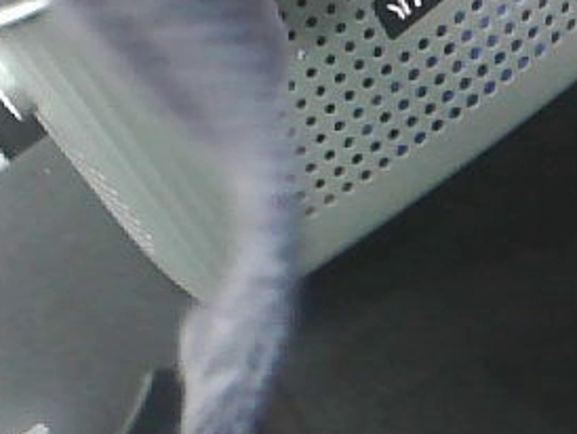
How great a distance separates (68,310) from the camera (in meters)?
0.514

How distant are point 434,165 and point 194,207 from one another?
10.3 cm

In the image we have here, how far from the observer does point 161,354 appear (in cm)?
45.9

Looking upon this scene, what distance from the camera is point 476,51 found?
1.399 ft

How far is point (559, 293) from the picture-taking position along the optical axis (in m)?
0.371

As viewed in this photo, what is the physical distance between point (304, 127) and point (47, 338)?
185 millimetres

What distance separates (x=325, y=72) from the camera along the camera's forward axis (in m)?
0.397

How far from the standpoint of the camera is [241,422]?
10.1 centimetres

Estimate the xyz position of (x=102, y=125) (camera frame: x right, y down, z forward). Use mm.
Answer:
(-68, -34, 380)

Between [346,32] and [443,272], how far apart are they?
97 millimetres

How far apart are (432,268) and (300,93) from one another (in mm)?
83

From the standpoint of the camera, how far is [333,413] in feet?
1.251

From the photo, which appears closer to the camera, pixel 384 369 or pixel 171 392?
pixel 171 392

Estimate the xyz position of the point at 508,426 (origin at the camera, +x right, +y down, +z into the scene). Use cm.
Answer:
(6.9, 6.6, 34.6)

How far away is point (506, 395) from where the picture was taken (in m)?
0.354

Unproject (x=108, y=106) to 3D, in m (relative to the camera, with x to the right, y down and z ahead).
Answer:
(-0.065, -0.040, 0.373)

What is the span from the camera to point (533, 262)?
15.21 inches

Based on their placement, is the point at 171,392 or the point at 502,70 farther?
the point at 502,70

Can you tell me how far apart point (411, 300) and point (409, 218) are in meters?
0.042
